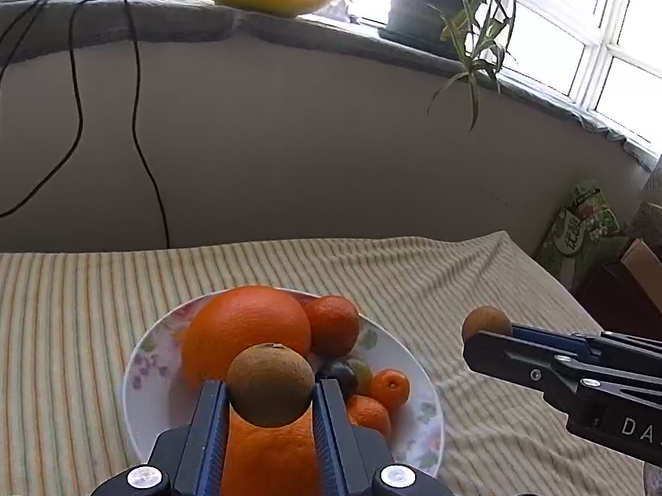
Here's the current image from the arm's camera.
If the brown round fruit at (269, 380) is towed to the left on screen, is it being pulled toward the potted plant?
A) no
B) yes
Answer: A)
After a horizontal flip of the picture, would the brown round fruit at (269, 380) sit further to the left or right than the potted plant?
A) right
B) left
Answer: A)
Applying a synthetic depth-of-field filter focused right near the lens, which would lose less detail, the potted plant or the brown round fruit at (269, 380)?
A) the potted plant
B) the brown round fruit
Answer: B)
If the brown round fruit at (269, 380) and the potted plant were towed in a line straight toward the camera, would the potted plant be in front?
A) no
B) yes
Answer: A)
